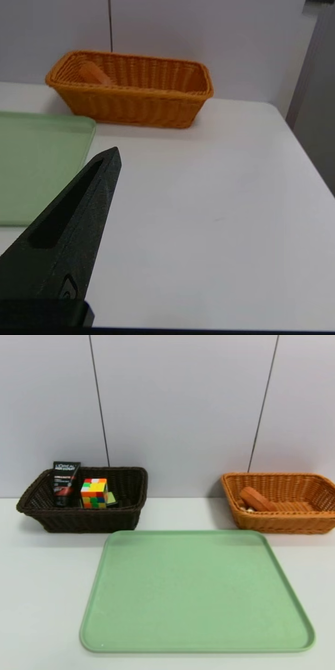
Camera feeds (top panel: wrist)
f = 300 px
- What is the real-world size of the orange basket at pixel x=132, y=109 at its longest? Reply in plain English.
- About 271 mm.
